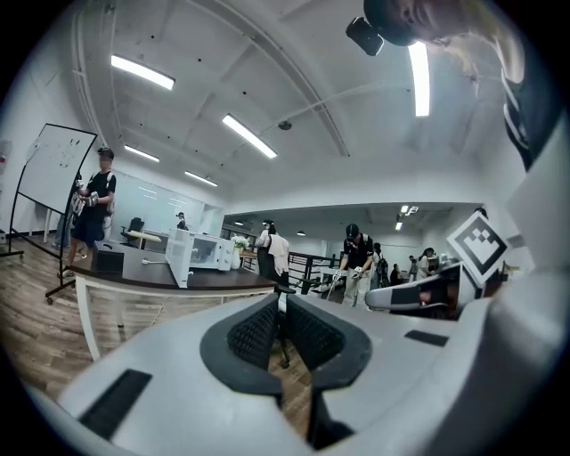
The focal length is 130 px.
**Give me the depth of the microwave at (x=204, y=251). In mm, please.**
Somewhere near 912 millimeters.

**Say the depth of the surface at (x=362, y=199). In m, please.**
I'd say 2.535 meters.

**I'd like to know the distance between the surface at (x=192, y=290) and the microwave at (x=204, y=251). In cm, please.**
Straight line: 40.7 centimeters.

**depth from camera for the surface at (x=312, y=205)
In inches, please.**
Maybe 128.9 inches.

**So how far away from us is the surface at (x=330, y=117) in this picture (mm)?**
Around 1954 millimeters.

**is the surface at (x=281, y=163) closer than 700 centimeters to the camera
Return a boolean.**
True

